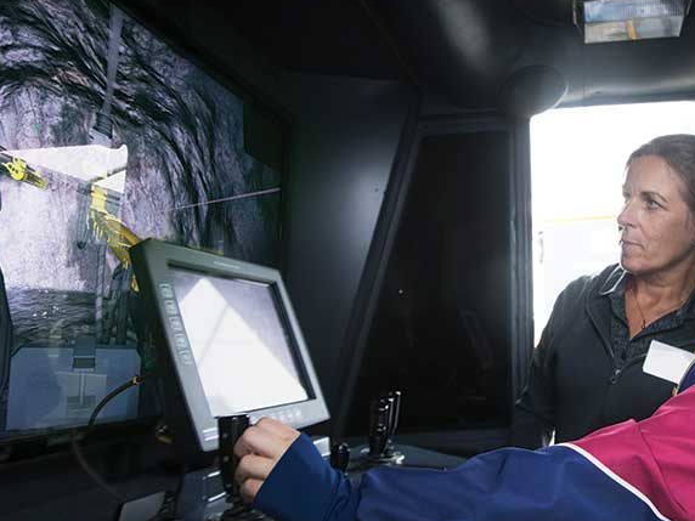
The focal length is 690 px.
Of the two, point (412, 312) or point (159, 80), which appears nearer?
point (159, 80)

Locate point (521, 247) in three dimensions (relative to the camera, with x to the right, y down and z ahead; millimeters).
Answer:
(667, -51, 2553)

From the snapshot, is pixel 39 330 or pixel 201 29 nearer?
pixel 39 330

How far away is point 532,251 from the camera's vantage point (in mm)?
2548

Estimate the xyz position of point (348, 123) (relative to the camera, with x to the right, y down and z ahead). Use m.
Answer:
(0.01, -0.53, 2.67)

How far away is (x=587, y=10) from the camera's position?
6.76ft

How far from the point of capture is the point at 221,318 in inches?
53.4

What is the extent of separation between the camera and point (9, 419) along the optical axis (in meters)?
1.37

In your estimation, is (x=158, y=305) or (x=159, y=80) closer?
(x=158, y=305)

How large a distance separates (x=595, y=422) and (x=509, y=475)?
104cm

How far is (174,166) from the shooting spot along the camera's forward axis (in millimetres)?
1918

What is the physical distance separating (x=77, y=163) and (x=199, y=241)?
518 mm

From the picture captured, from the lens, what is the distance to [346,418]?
101 inches

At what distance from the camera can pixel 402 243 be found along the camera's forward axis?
264 cm

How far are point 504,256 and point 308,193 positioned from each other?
0.78m

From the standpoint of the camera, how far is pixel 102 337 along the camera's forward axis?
5.29ft

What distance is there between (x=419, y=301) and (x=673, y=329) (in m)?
1.15

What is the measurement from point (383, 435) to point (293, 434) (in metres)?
0.50

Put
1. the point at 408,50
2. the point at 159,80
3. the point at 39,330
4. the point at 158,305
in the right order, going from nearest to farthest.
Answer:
the point at 158,305, the point at 39,330, the point at 159,80, the point at 408,50

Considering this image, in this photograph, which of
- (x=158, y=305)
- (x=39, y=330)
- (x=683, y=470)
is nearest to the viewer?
(x=683, y=470)

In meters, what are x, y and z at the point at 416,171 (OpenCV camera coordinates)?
(0.27, -0.35, 2.68)

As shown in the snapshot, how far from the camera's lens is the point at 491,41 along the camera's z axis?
7.31 feet

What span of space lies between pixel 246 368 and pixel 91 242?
1.60 ft
